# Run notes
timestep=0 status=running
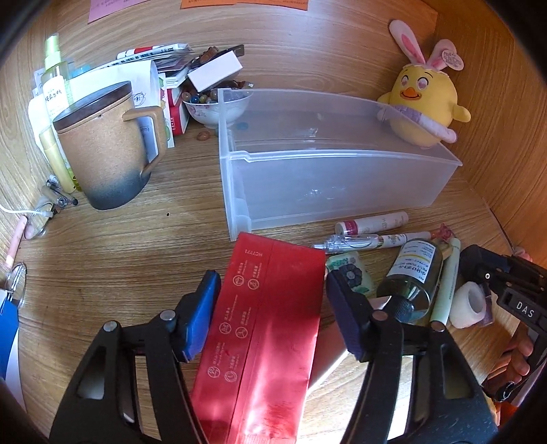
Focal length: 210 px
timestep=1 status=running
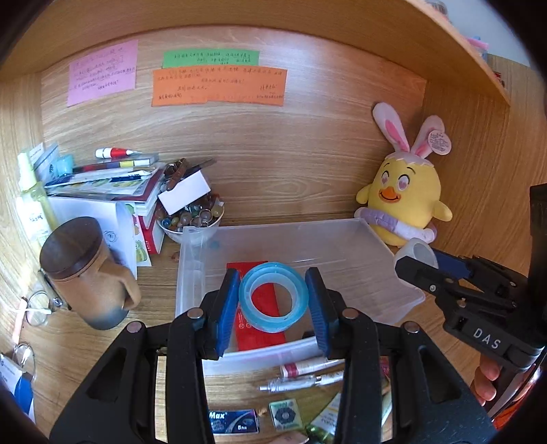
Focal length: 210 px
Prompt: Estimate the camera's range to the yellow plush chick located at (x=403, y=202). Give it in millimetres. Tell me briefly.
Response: It's about 307mm away.

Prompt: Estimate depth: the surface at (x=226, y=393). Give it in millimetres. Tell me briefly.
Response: Looks like 154mm.

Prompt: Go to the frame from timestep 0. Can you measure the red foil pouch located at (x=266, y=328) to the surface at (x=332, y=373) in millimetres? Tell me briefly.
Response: approx 61mm

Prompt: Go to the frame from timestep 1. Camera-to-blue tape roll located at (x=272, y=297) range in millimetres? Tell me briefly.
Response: Maybe 242mm.

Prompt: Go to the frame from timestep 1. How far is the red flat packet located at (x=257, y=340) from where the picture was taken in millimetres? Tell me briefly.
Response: About 201mm from the camera.

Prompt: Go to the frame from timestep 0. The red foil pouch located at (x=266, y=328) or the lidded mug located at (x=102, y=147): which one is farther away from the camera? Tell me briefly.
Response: The lidded mug is the more distant one.

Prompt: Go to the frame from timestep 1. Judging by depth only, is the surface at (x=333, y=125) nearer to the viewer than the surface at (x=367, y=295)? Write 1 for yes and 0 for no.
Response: 0

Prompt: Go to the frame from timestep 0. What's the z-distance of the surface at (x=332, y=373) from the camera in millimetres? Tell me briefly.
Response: It's roughly 103mm from the lens.

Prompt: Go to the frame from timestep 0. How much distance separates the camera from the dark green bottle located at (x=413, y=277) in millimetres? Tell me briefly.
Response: It's 105mm away.

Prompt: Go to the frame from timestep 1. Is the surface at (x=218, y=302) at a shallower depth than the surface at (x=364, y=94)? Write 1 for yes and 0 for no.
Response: 1

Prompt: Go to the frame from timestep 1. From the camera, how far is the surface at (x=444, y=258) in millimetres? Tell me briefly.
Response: 139mm.

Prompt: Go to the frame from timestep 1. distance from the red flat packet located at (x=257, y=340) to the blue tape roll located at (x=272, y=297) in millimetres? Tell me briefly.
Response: 57mm or so.

